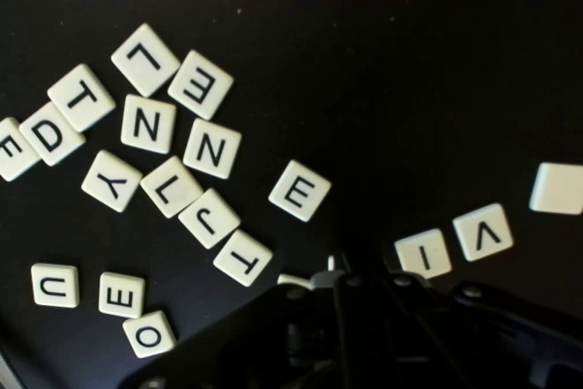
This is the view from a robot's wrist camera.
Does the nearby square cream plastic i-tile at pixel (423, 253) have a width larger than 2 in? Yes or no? No
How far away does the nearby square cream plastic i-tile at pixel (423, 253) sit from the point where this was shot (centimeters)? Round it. 17 cm
